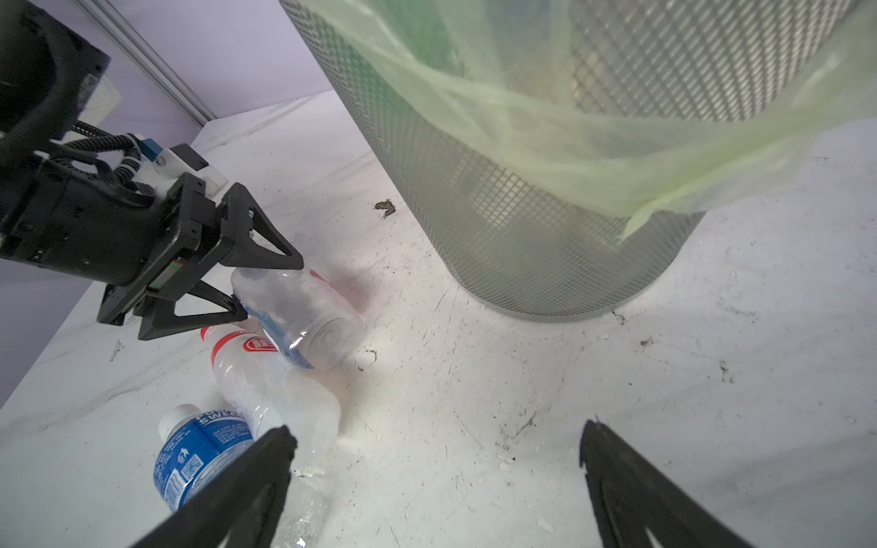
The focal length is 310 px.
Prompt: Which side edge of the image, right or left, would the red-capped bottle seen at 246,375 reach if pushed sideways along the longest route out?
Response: Right.

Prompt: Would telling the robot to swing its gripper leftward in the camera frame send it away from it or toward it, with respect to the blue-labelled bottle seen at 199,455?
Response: Toward it.

